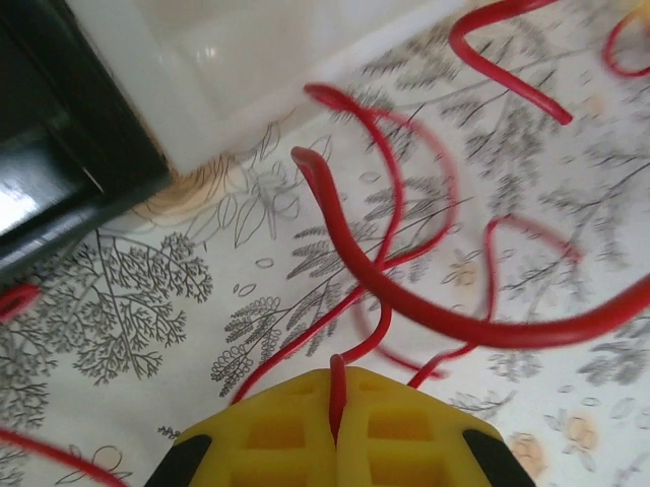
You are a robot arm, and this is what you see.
1. need distance pixel (469,61) to pixel (35,282)
(Unit: meters)
In the real scene, pixel (469,61) and pixel (35,282) are separated by 0.170 meters, point to point.
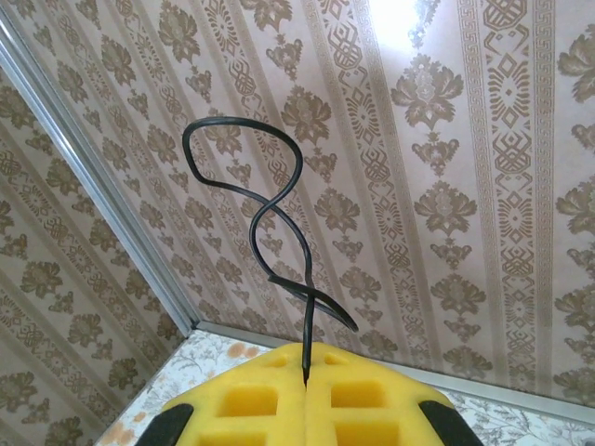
2. need distance pixel (299,402) to pixel (180,142)
(Unit: meters)
In the real scene, pixel (299,402) and pixel (180,142) are separated by 0.561 meters, point to point.
